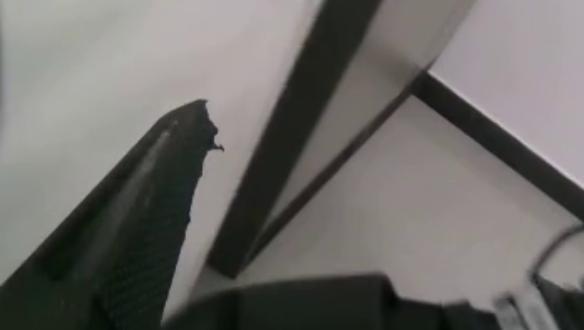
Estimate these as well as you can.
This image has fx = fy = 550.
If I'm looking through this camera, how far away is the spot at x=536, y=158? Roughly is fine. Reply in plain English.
I'd say 1.17 meters.

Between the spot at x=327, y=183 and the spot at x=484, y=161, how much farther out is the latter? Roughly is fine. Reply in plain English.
By about 0.24 meters.

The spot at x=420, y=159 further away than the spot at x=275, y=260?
yes

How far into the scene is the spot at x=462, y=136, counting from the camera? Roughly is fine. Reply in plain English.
Roughly 1.24 meters from the viewpoint.

